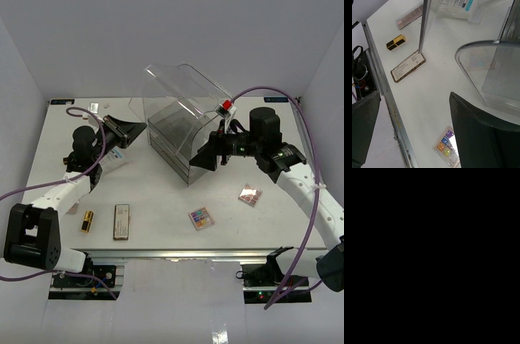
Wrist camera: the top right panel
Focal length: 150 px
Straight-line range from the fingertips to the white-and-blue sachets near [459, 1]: 423 mm.
